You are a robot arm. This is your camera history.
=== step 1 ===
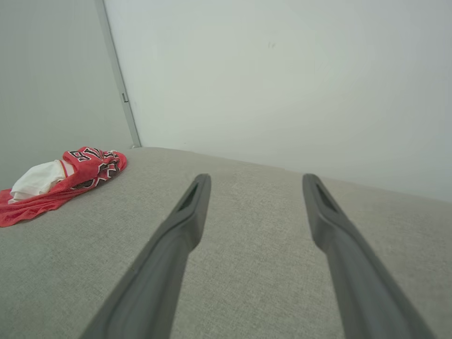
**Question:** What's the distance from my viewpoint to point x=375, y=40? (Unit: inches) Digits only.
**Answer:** 17

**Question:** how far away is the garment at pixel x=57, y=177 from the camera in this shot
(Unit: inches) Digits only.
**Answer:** 17

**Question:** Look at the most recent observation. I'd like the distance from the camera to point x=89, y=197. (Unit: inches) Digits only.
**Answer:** 17

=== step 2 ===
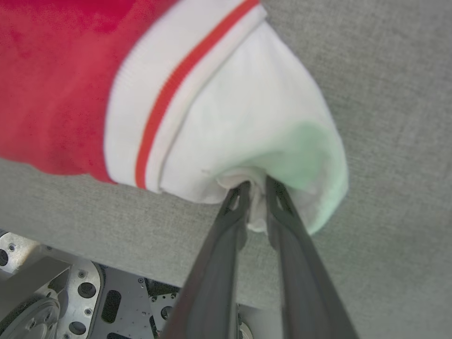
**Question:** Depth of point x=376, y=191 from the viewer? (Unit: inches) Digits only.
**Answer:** 4

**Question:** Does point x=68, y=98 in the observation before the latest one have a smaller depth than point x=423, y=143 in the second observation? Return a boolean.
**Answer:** False

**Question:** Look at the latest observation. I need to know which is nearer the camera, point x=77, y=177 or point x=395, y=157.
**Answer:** point x=395, y=157

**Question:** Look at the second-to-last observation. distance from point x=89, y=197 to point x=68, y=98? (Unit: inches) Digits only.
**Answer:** 22

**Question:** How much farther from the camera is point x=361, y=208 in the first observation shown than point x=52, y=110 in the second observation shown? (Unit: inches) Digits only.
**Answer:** 9

